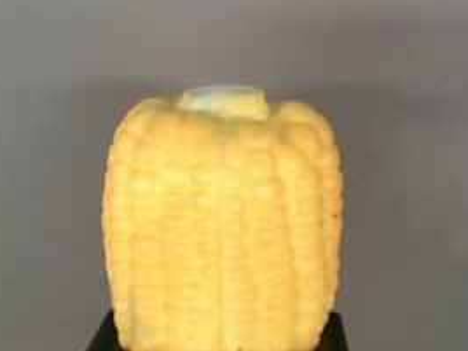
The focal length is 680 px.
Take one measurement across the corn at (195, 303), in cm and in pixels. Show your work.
Actual size ≈ 4.5 cm
Edges: (112, 303), (332, 303)
Size in pixels = 332 − 112 = 220 px
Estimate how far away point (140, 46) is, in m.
0.205
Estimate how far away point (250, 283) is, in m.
0.129
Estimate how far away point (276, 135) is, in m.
0.131
